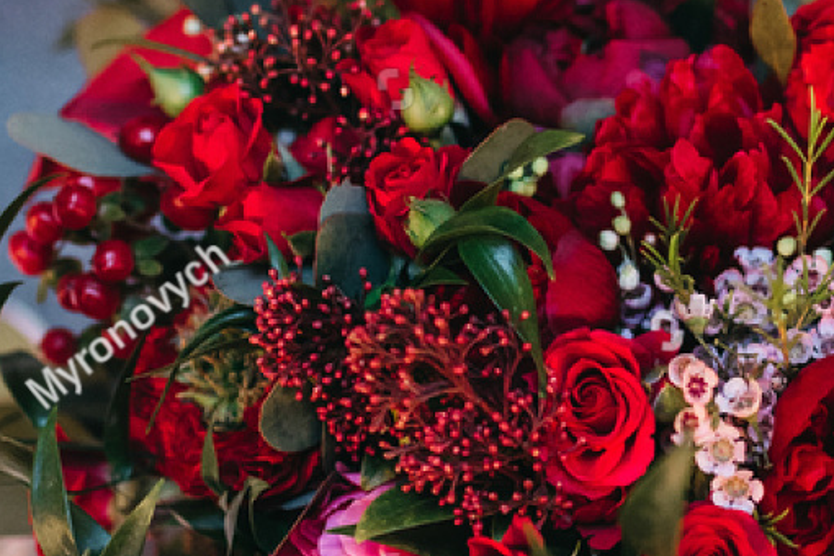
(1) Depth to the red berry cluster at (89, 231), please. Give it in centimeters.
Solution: 49 cm
